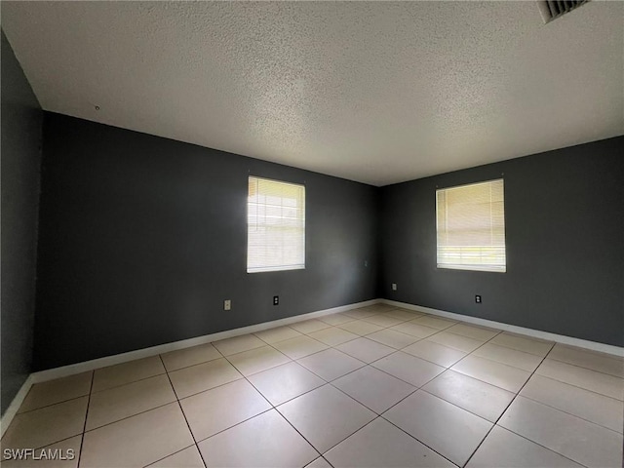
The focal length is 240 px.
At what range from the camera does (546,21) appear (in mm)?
1305

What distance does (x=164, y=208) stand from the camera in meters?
2.70

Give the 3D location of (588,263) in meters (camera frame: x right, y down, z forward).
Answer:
(3.18, 0.34, 2.81)

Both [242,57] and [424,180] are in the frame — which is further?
[424,180]

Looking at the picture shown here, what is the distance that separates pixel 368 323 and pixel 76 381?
3256 mm

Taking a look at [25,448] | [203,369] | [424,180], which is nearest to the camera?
[25,448]

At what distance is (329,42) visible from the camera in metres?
1.45

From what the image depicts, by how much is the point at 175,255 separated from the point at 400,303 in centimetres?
385

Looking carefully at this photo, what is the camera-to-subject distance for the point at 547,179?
3.09 m

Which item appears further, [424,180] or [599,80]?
[424,180]

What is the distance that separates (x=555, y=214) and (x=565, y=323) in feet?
4.29

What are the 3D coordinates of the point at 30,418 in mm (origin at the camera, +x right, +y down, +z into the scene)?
(-1875, 1231, 1626)

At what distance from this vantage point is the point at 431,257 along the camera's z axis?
418 cm

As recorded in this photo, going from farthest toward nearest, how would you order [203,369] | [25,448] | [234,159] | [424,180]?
[424,180], [234,159], [203,369], [25,448]

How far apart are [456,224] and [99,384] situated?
472cm

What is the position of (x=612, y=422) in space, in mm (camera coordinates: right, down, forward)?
(1964, 1232, 1593)

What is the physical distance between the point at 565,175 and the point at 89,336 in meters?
5.47

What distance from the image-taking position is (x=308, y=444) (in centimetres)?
143

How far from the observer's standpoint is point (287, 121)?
7.82 feet

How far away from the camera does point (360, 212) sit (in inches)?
184

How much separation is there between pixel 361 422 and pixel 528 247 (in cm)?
318

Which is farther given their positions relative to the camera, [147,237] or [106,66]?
[147,237]

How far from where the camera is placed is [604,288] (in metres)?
2.71
